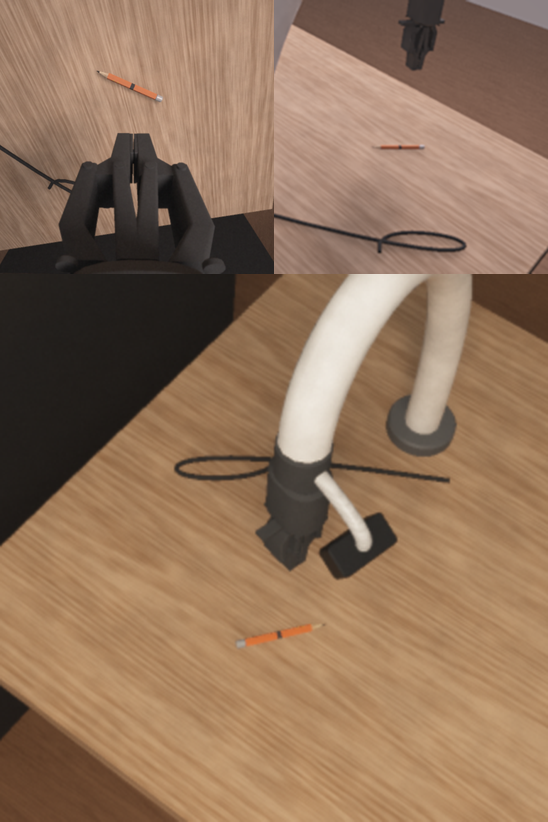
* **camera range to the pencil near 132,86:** 27.6 cm
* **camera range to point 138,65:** 27.2 cm
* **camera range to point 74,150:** 33.5 cm
